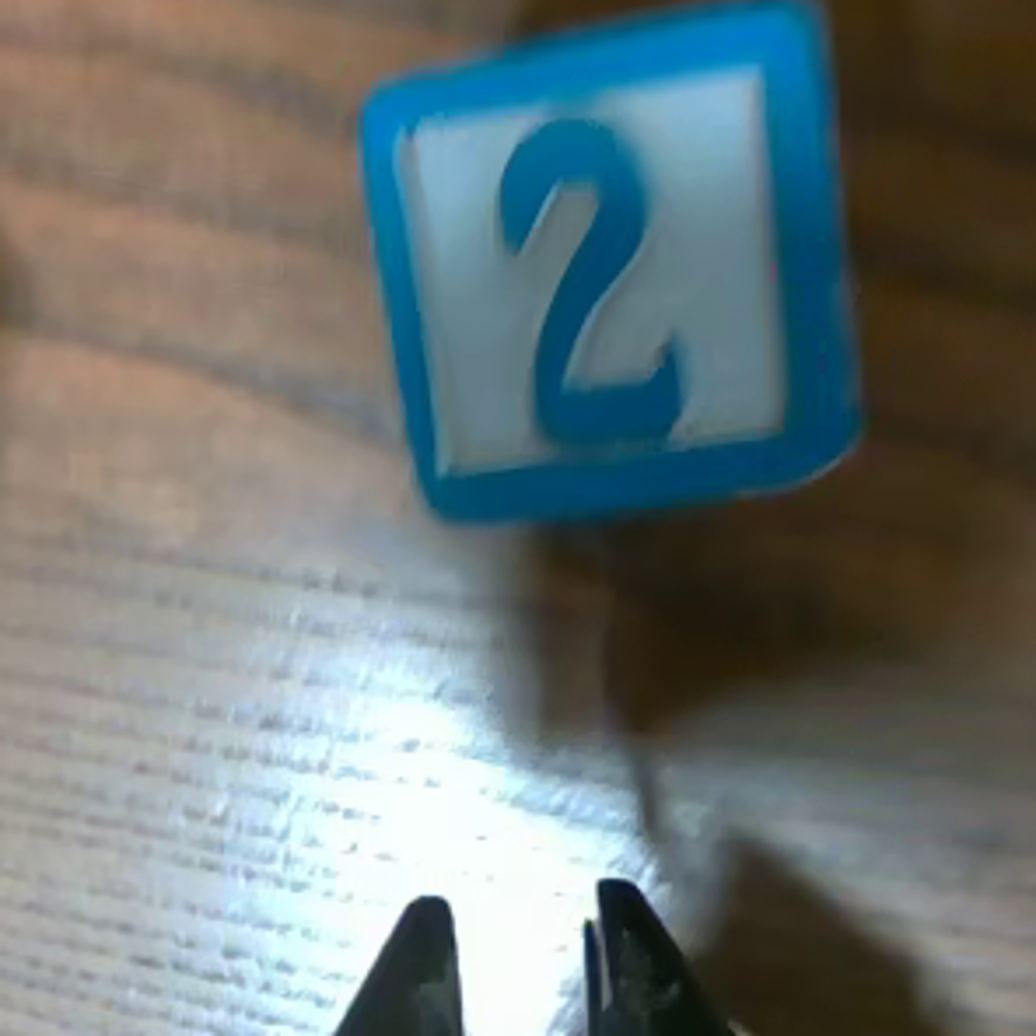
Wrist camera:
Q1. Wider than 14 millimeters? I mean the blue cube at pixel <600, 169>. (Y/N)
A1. Y

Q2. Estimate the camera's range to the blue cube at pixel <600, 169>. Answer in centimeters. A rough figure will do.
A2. ~7 centimeters

